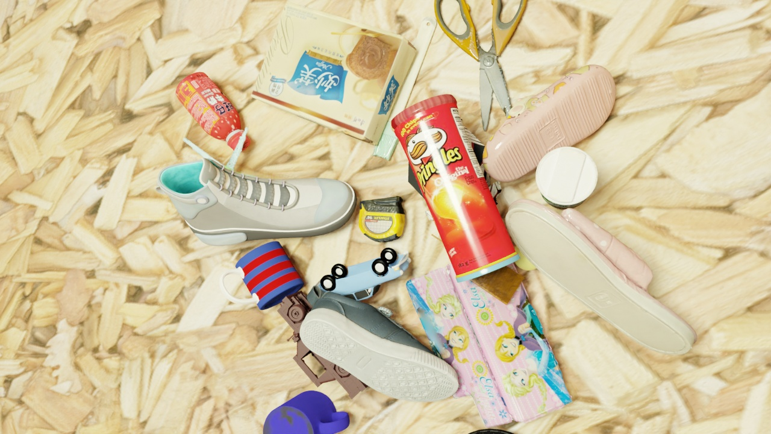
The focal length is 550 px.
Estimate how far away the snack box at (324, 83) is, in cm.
81.2
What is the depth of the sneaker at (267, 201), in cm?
77.0
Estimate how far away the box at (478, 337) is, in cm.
73.9
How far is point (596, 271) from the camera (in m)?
0.64
